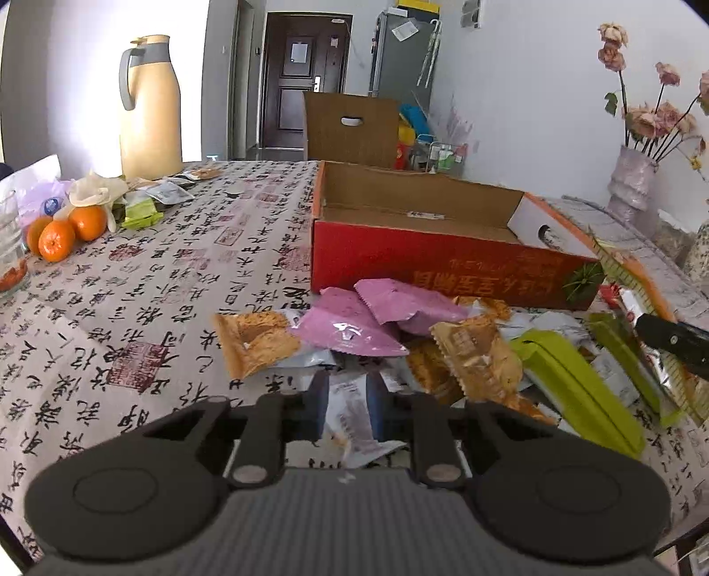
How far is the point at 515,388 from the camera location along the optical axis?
6.60 inches

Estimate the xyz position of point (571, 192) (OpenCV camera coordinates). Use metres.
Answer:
(0.851, -0.398, 1.010)

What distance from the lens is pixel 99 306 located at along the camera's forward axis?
242mm

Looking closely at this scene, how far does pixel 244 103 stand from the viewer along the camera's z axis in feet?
10.85

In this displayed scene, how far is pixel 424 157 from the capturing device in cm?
207.7

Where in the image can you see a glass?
(9,239)

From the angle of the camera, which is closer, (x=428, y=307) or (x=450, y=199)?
(x=428, y=307)

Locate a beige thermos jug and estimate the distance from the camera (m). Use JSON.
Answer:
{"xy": [149, 111], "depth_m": 0.473}

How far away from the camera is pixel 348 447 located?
0.558 ft

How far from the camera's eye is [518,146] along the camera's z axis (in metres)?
1.36

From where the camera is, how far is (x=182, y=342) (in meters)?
0.23

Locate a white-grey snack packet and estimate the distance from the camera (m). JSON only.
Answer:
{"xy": [350, 417], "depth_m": 0.182}

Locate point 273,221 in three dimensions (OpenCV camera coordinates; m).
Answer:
(-0.098, -0.098, 0.420)

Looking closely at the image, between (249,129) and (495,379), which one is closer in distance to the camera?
(495,379)

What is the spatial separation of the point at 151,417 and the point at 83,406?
57mm

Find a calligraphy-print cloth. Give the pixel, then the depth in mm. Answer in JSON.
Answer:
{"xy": [155, 310], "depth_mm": 249}

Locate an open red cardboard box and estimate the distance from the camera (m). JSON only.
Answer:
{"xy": [443, 262], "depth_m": 0.273}

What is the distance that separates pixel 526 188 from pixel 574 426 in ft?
4.77

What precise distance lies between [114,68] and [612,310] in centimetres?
342.1

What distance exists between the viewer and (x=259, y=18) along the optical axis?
309.2cm

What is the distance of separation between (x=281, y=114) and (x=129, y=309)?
15.404 feet
